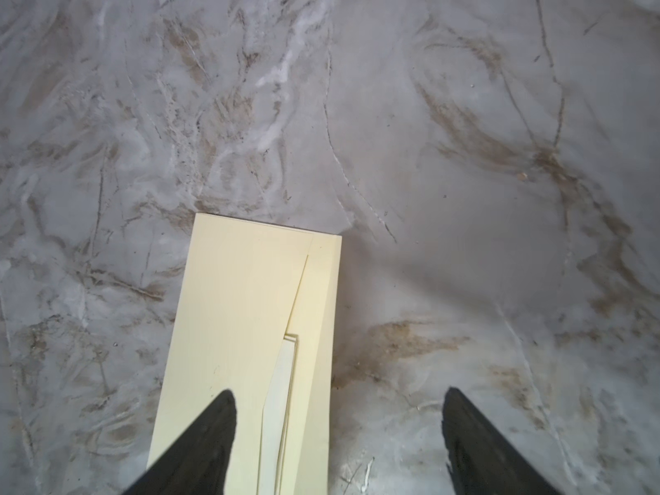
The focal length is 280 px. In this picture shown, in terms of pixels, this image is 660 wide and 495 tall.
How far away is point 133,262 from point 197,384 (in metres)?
0.104

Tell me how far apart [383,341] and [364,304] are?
0.023 meters

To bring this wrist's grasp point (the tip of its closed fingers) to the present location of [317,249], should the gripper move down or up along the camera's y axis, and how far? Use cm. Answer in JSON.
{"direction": "up", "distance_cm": 4.8}

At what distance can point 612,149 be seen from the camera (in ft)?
0.460

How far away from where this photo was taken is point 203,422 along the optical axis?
7.9 centimetres

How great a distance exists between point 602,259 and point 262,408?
0.689 feet

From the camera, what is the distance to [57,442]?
233mm

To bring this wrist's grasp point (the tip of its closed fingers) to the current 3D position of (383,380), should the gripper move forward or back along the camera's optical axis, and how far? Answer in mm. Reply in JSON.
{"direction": "forward", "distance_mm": 69}

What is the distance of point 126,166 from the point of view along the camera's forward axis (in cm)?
23.8

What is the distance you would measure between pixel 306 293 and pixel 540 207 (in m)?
0.143

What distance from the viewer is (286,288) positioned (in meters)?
0.186

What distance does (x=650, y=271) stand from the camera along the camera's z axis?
13.1 centimetres

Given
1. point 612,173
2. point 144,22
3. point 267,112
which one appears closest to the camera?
point 612,173

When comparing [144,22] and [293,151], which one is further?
[144,22]

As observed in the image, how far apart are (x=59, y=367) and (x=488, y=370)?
32.4 cm

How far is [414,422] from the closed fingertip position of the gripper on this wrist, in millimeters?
88

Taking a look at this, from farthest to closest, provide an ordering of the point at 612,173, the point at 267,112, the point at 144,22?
the point at 144,22 → the point at 267,112 → the point at 612,173

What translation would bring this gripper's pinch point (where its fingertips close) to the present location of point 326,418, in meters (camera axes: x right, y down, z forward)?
(-0.004, 0.048, 0.076)

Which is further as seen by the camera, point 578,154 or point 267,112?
point 267,112

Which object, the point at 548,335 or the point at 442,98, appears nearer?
the point at 548,335

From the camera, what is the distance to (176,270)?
0.214 metres

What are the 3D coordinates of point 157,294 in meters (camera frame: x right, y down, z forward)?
(-0.131, 0.034, 0.217)

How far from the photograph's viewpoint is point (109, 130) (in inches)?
9.75

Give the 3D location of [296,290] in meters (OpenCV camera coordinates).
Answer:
(-0.021, 0.026, 0.184)

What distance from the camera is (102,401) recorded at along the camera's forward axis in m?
0.223

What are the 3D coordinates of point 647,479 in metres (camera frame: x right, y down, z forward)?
(0.148, 0.102, 0.125)

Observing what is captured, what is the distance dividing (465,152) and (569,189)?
56mm
